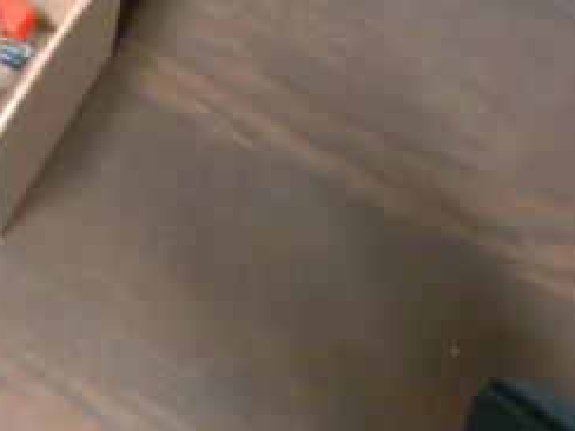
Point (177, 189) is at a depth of 42 cm.
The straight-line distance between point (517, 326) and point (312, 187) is 13 cm.
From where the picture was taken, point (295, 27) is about 49 cm away.
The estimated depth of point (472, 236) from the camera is 46 cm.
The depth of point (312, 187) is 44 cm.
